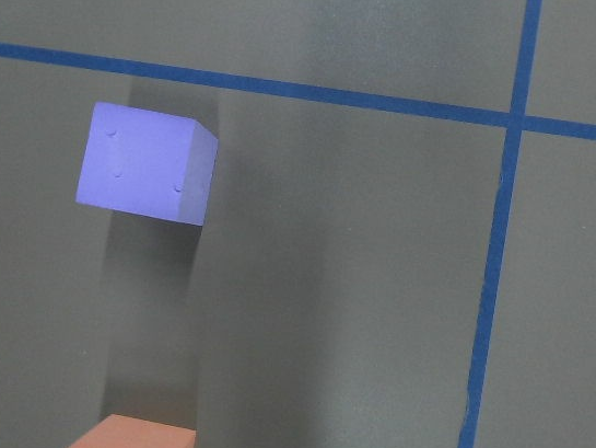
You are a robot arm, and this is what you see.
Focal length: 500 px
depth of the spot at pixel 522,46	0.354m
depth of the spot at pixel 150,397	0.360m
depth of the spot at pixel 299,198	0.358m
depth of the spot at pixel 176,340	0.360m
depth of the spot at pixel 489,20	0.357m
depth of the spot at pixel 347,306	0.351m
